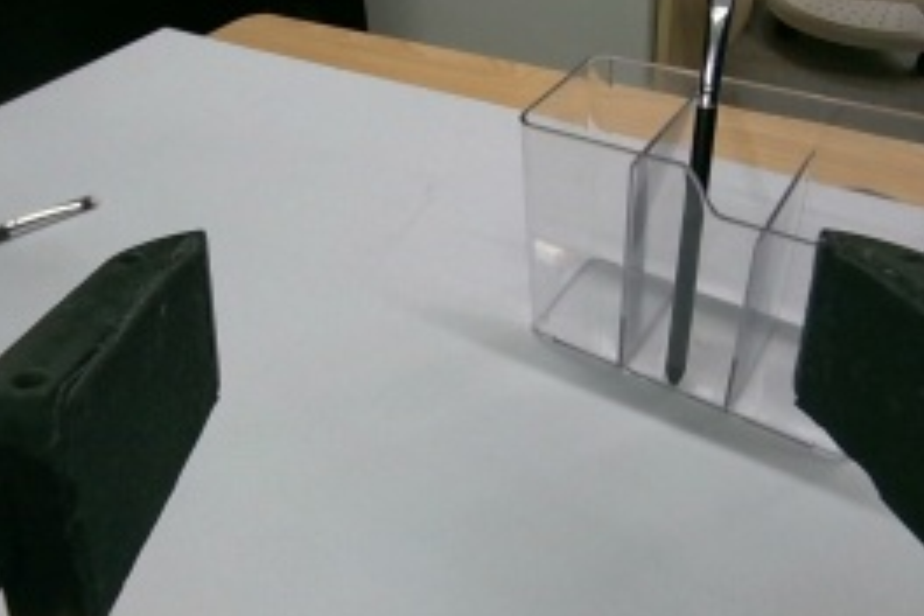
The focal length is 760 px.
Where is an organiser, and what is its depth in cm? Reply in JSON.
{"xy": [670, 267], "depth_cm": 25.4}
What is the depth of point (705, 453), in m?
0.262
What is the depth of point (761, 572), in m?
0.226
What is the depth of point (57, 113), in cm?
54.0
